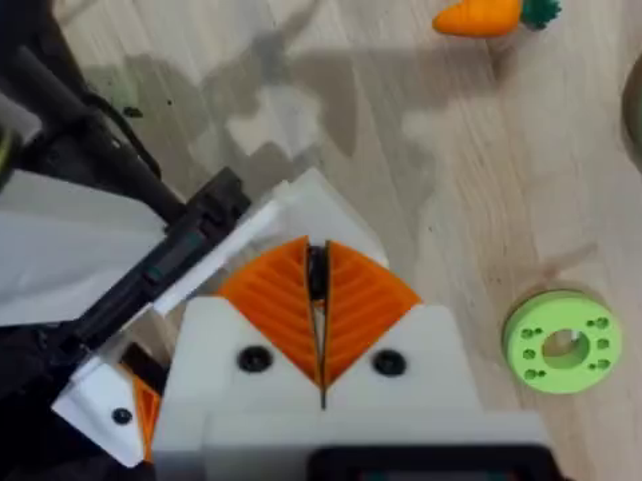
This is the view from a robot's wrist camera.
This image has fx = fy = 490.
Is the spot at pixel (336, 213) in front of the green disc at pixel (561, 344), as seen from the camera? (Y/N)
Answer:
Y.
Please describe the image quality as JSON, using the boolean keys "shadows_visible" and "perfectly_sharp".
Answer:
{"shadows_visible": true, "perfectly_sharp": false}
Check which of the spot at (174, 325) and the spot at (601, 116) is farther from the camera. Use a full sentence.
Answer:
Ranking the spot at (174, 325) and the spot at (601, 116) by depth, the farther comes out as the spot at (174, 325).
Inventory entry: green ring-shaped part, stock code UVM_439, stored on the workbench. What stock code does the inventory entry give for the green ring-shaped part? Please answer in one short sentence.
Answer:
The stock code given is UVM_439.
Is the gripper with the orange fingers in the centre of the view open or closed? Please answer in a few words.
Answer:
Closed, or very nearly so.
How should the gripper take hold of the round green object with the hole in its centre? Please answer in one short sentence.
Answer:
It should grasp the object gently by opposite sides of its outer rim.
